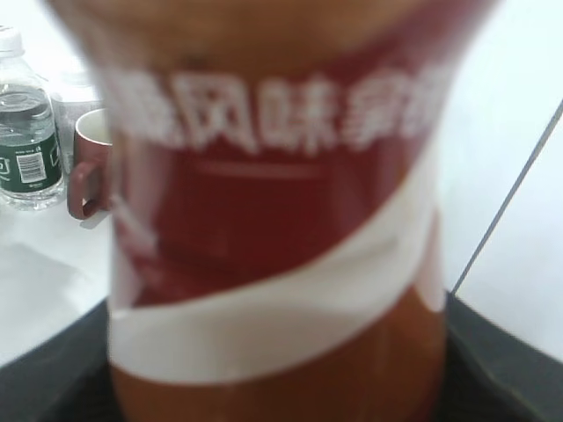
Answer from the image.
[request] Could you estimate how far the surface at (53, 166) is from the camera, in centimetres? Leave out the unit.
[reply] 41.5
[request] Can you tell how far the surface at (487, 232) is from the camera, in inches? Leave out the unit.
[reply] 15.8
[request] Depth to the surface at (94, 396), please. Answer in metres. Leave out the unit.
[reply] 0.066
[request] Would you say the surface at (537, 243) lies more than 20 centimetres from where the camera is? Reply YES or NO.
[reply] YES
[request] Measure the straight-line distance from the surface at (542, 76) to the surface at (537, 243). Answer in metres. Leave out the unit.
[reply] 0.146
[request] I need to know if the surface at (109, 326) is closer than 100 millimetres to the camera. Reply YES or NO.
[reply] YES
